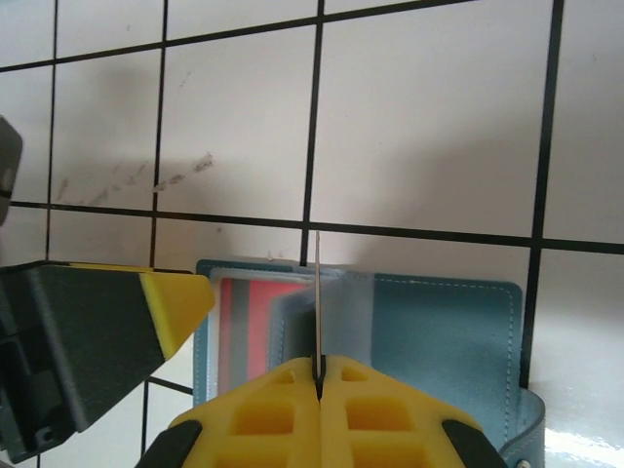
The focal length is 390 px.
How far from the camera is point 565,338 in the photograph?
0.480ft

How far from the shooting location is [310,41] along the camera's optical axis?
0.19m

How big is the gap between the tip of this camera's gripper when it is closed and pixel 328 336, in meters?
0.09

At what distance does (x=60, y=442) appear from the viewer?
134 mm

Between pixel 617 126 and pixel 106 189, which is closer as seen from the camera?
pixel 617 126

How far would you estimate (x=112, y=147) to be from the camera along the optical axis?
0.798ft

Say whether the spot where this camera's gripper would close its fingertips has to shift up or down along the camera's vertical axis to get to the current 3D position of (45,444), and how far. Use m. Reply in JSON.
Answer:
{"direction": "down", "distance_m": 0.037}

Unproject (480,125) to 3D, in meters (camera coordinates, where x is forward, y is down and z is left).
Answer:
(0.158, -0.046, -0.069)

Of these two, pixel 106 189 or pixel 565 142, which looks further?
pixel 106 189

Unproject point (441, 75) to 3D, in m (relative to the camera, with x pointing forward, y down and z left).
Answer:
(0.163, -0.069, -0.055)

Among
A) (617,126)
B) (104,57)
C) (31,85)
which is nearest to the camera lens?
(617,126)

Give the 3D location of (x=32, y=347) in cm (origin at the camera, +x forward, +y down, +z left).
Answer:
(13.0, 3.7, 9.5)

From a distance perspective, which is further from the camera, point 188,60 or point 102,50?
point 102,50

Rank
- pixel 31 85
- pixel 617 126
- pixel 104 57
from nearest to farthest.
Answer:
pixel 617 126
pixel 104 57
pixel 31 85

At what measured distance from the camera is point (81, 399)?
13.1 cm

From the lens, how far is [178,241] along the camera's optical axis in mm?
222

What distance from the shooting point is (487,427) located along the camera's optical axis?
0.15 meters

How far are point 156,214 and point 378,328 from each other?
0.15 metres

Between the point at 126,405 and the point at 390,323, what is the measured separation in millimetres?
181

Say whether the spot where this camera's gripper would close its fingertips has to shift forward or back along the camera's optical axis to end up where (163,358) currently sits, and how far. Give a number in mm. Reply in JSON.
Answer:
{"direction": "forward", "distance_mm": 55}

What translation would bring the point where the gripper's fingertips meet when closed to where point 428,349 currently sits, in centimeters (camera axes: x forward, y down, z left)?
(7.0, 1.3, -4.8)

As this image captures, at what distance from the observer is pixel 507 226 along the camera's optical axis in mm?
154

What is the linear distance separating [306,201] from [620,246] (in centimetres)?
12.8

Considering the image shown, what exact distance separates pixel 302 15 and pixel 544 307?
0.564ft

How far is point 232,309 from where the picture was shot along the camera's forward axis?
19.7cm

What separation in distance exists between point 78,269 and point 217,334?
0.09 m
